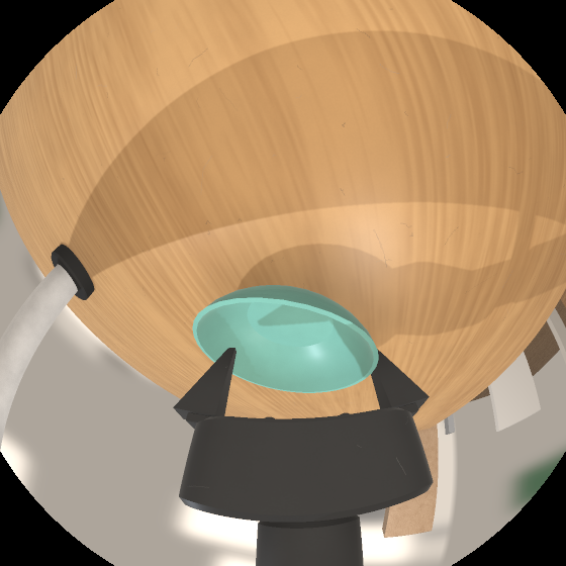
[request] do i go right to grab the spot at [281, 379]? Return a boolean.
[reply] False
[request] What horizontal-and-vertical displacement aligns the gripper with the spot at [287, 403] (meters)? Round it.
[reply] left: 0.01, down: 0.24
[request] How should I move, left or right, to get my gripper in line with the spot at [62, 276]?
[reply] left
[request] My fingers vs the bowl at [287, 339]: how far apart, left to right (meters)? Round it.
[reply] left: 0.01
[request] For pointing straight at the spot at [281, 379], is the needed shift up or down in the camera frame?
[reply] down
[request] In this wrist-cam shot, should you move up or down to point straight at the spot at [62, 276]?
[reply] up
